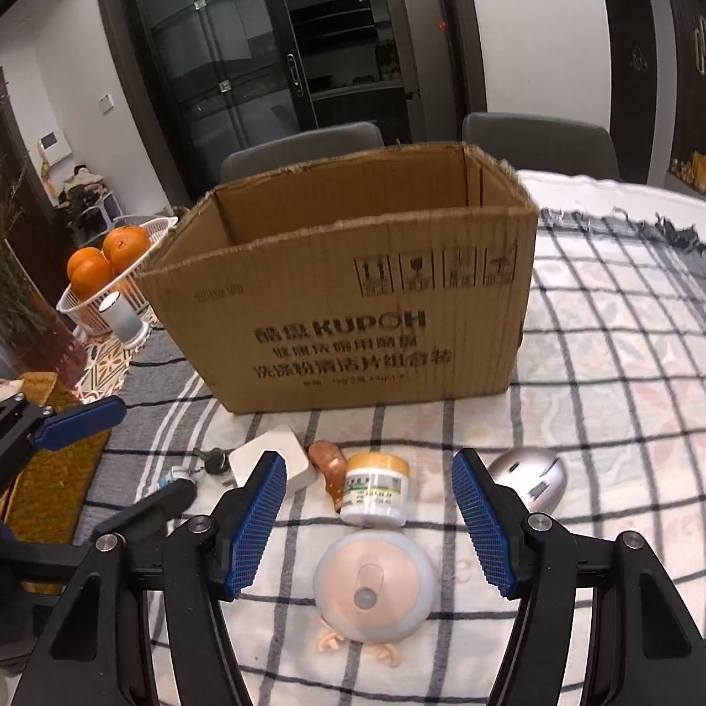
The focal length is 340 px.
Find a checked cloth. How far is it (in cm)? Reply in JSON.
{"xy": [636, 440], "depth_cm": 19.6}
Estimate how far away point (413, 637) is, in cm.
15.3
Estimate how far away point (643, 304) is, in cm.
27.6
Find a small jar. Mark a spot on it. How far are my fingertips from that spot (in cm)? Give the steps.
Where the fingertips would meet: pixel (370, 462), depth ≈ 12.9 cm
Small jar: pixel (376, 483), depth ≈ 18.4 cm
Ahead = object depth − fingertip depth = 18.4 − 12.9 = 5.5 cm
Right of the fingertips ≈ 0.4 cm
Down from the fingertips ≈ 2.8 cm
Total distance = √(ahead² + right² + down²) = √(5.5² + 0.4² + 2.8²) = 6.2 cm
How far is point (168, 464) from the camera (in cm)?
25.8
